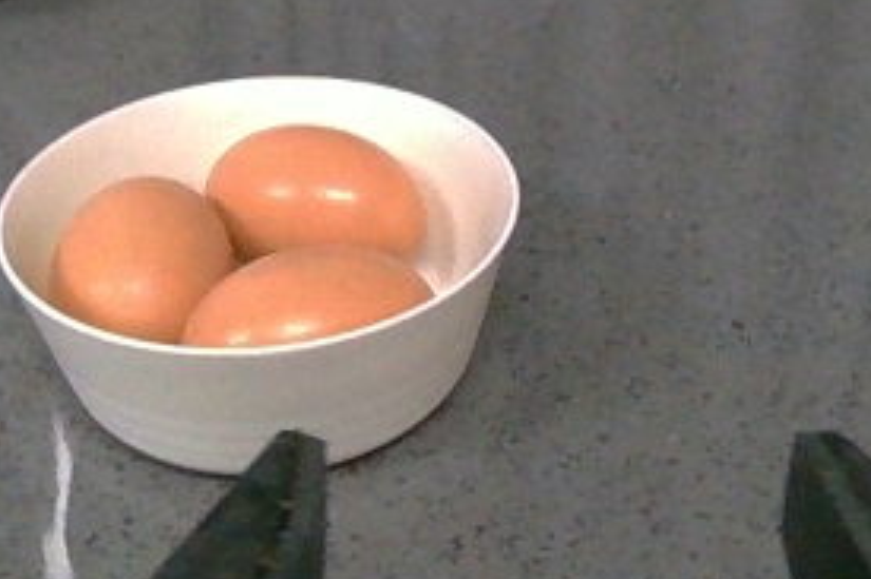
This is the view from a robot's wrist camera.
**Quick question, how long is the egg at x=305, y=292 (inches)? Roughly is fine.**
Roughly 2 in at its longest.

